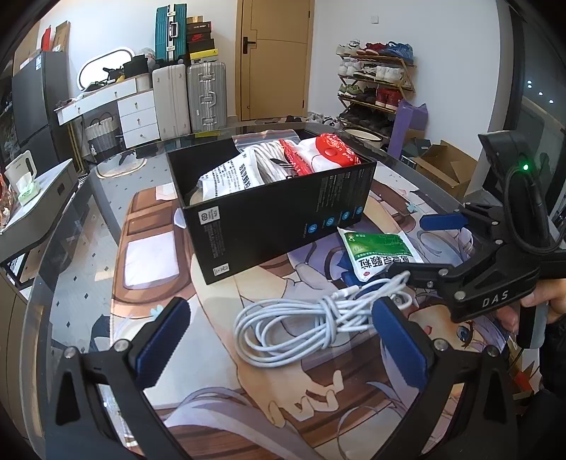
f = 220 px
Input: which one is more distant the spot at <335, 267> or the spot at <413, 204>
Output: spot at <413, 204>
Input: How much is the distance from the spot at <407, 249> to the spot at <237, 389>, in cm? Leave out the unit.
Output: 19.6
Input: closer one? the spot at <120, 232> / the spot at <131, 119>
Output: spot at <120, 232>
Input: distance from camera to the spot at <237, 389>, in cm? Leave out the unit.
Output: 10.7
